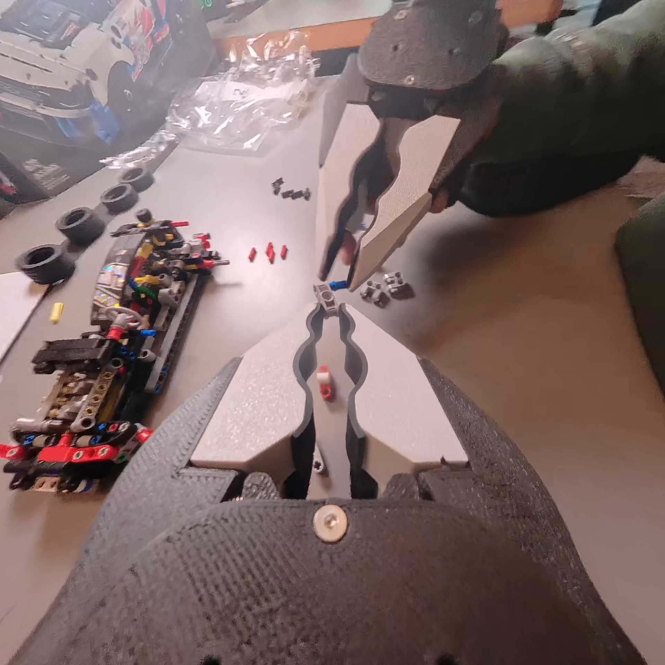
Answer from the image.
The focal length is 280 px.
Give the depth of the table @ (504, 360) relative to the camera.
(a) 330 millimetres
(b) 194 millimetres
Answer: (b) 194 millimetres
Give me the direct distance from the table @ (504, 360) to the surface at (0, 181).
(a) 316 millimetres
(b) 2790 millimetres
(c) 654 millimetres
(d) 1350 millimetres
Answer: (c) 654 millimetres
Estimate the distance from the camera to the surface at (629, 131).
(a) 112 millimetres
(b) 238 millimetres
(c) 53 millimetres
(d) 25 millimetres
Answer: (b) 238 millimetres
Camera distance of the surface at (105, 473)?
(a) 180 millimetres
(b) 114 millimetres
Answer: (a) 180 millimetres
